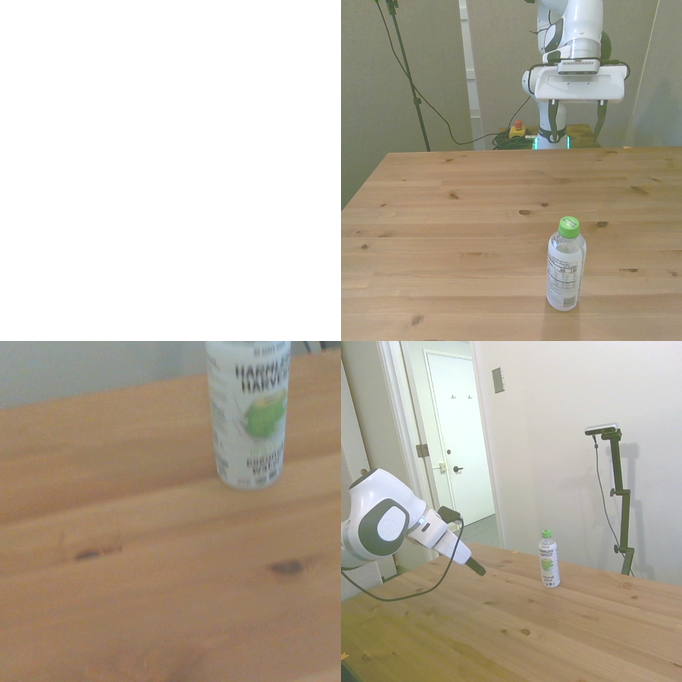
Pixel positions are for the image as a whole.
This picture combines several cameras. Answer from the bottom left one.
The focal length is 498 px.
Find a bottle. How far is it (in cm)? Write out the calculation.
Location: (248, 394)
Endpoints: (209, 387), (287, 387)
Span in the image = 287 - 209 = 78 px
Real span ~ 5.9 cm
Depth = focal length * real span / span in the image = 498 * 5.9 / 78 = 37.7 cm
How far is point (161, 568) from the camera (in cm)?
38.9
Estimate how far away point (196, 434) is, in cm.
48.6
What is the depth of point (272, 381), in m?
0.357
